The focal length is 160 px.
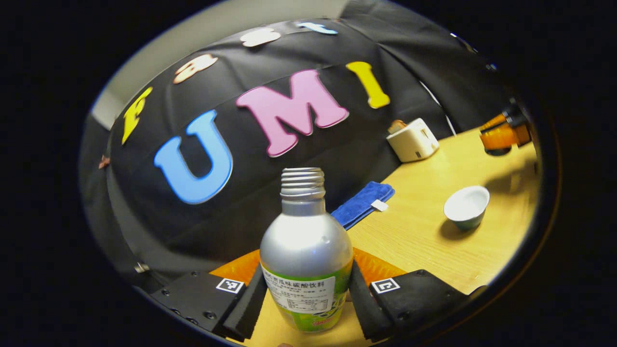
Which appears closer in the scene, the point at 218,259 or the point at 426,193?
the point at 426,193

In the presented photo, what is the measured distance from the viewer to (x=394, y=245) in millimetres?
237

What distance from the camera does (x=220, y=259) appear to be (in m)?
0.486

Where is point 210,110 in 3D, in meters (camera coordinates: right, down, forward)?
(-0.369, -0.280, 0.451)

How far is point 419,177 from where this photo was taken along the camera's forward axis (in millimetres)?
441

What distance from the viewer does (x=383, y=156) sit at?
0.646m

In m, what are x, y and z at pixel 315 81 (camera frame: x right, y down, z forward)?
(0.033, -0.441, 0.523)

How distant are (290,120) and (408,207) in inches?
19.08

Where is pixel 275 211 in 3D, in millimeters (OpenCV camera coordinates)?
(-118, 147, 534)

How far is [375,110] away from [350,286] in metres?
0.741

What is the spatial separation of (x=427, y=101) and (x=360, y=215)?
0.909 meters

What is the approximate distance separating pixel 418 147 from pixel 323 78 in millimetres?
518

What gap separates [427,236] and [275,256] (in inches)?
10.59

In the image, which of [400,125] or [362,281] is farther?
[400,125]

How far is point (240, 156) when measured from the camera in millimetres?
487

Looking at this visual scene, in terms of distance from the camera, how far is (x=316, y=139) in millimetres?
549

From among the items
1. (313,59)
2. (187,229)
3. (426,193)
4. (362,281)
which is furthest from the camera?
(313,59)

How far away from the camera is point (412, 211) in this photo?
0.303 metres

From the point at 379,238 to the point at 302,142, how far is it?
420 millimetres

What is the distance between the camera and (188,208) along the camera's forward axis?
0.446 meters

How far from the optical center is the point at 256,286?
0.223ft

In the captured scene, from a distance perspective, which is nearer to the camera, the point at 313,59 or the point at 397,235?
the point at 397,235

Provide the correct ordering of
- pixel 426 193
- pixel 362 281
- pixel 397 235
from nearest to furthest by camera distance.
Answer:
pixel 362 281 → pixel 397 235 → pixel 426 193
